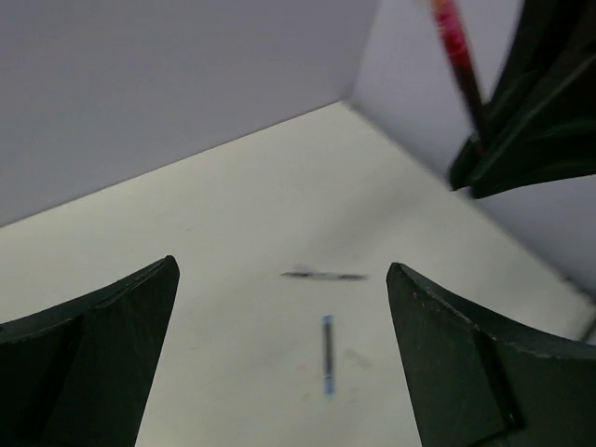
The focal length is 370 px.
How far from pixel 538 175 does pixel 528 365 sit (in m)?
0.170

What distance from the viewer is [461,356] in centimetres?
8.1

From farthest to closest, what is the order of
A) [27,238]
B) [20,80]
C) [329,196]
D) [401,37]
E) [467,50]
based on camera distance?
[401,37] → [329,196] → [27,238] → [20,80] → [467,50]

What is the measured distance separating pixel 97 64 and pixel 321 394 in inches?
21.60

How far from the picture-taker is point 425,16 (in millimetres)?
724

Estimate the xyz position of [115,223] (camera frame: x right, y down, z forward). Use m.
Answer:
(-0.304, -0.005, 0.608)

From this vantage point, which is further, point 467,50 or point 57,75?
point 57,75

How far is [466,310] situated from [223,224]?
57.2cm

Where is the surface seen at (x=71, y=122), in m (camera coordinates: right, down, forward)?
(-0.332, -0.152, 0.531)

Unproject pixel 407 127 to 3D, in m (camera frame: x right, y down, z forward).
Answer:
(0.266, -0.237, 0.872)

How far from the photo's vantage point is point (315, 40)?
73.7 cm

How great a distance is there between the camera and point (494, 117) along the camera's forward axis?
0.188 m

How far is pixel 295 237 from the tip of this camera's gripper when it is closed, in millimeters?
500

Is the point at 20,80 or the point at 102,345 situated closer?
the point at 102,345

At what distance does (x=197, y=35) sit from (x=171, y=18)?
0.169 feet

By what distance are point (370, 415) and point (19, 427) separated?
49.9cm

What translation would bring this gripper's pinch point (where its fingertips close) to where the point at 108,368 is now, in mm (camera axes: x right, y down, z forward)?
(-42, 19, -58)

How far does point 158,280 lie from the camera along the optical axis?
0.125 meters

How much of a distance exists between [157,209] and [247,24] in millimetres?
350

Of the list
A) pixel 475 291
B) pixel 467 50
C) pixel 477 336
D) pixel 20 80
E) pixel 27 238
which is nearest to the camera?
pixel 477 336

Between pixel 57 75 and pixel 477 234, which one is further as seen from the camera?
pixel 477 234

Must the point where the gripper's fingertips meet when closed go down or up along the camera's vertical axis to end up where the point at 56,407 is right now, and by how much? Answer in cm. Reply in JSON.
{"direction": "down", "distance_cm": 1.9}

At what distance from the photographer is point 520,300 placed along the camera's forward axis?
2.114 ft

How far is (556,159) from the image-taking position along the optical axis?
192 mm

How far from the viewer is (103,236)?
590mm

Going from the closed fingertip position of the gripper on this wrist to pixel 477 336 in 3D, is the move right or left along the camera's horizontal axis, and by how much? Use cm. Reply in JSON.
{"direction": "right", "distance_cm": 4.5}

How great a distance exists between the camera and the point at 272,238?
0.639m
